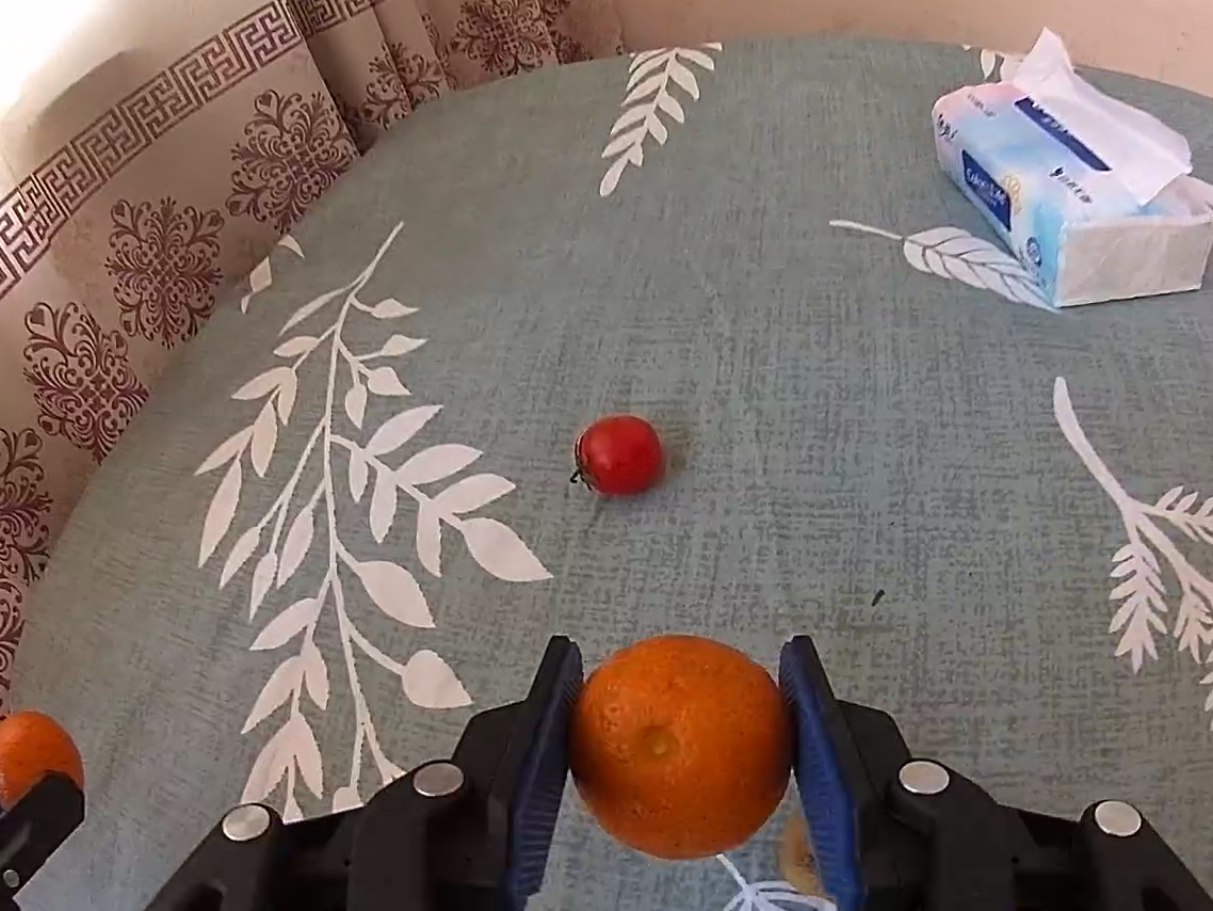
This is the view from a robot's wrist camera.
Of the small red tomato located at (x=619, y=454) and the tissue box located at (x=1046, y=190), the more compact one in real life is the small red tomato.
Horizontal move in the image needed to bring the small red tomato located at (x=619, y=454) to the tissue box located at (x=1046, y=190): right.
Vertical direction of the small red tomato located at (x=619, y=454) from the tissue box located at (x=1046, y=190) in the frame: down
